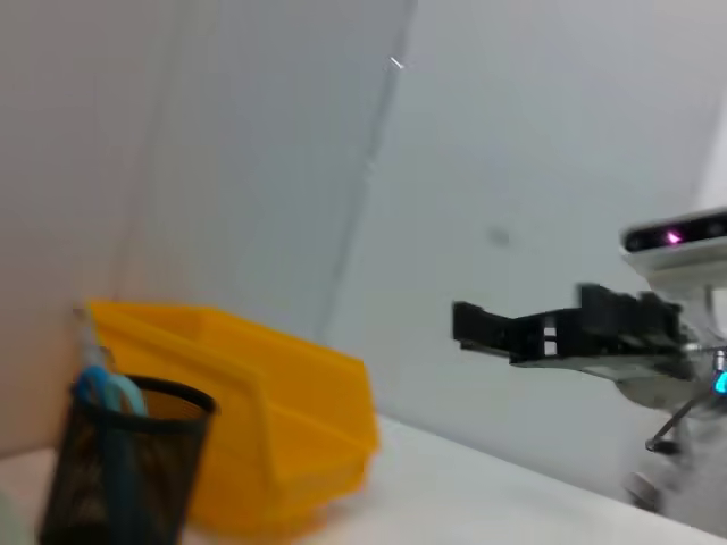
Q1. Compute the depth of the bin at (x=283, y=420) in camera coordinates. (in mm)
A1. 595 millimeters.

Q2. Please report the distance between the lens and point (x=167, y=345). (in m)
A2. 0.499 meters.

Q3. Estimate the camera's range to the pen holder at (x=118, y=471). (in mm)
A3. 365 millimeters.

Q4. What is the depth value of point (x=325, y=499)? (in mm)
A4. 505 millimeters.

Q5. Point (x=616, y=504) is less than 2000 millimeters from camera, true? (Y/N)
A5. Y.

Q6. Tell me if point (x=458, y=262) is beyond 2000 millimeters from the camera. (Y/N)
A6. N.

